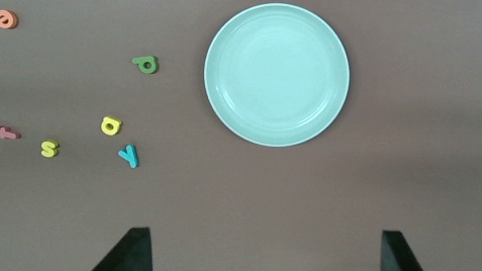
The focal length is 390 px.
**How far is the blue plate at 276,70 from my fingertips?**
40.6 centimetres

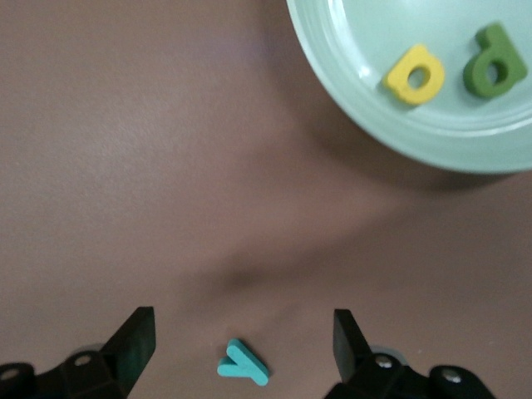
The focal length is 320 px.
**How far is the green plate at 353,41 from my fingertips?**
15.1 centimetres

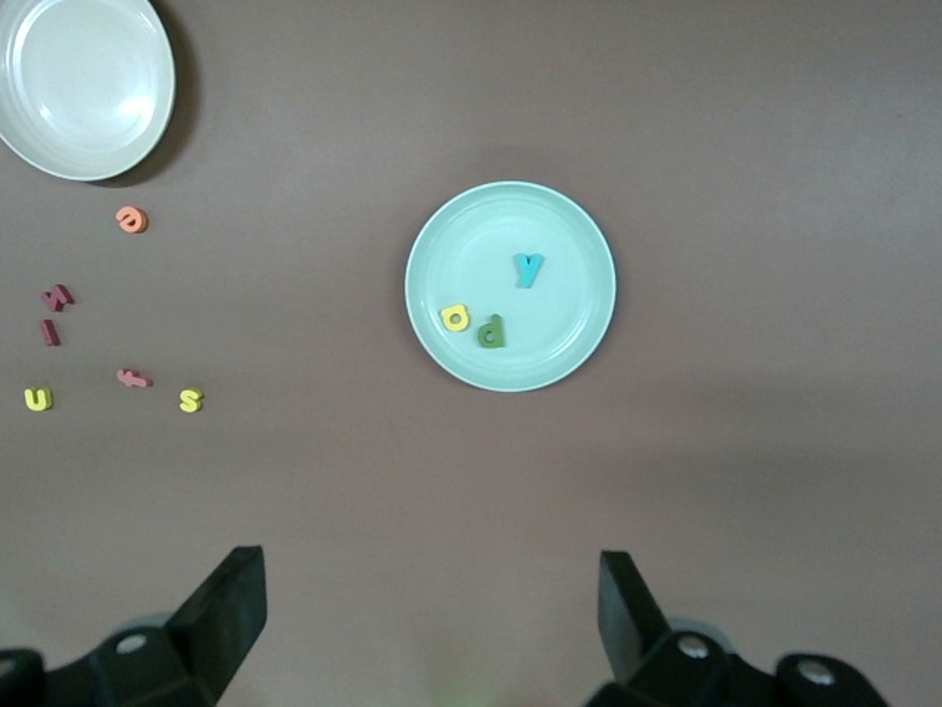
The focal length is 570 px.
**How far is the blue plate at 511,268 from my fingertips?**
42.1 centimetres

